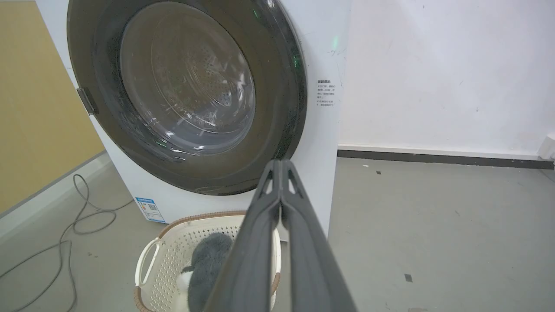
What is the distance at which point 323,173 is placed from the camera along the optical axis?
463 millimetres

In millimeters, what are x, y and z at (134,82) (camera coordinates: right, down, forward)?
(-318, -160, 466)

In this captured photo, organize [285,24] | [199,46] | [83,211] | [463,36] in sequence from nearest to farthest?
[285,24], [199,46], [463,36], [83,211]

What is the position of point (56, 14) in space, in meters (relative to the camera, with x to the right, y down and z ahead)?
(-0.442, -0.282, 0.392)

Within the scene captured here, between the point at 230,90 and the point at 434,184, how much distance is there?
0.860 m

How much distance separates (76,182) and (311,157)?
46.23 inches

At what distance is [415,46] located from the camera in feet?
2.384

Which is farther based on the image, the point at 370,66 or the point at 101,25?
the point at 370,66

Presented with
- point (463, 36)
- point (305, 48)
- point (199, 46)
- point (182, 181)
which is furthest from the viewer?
point (463, 36)

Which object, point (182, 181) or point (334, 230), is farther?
point (334, 230)

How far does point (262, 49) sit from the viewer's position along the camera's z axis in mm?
320

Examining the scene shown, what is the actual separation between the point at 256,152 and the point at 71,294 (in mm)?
674

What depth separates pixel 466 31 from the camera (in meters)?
0.676

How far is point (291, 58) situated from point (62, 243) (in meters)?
0.984

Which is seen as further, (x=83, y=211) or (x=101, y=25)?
(x=83, y=211)

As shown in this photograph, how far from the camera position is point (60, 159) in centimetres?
90.7

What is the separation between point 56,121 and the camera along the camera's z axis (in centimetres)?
88.2

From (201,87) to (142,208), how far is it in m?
0.484

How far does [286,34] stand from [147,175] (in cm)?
53.2

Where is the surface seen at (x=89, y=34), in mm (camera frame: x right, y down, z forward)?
(-348, -223, 374)

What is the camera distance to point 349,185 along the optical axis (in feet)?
2.828

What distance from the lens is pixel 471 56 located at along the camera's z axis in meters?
0.708

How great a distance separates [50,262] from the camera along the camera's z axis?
25.19 inches
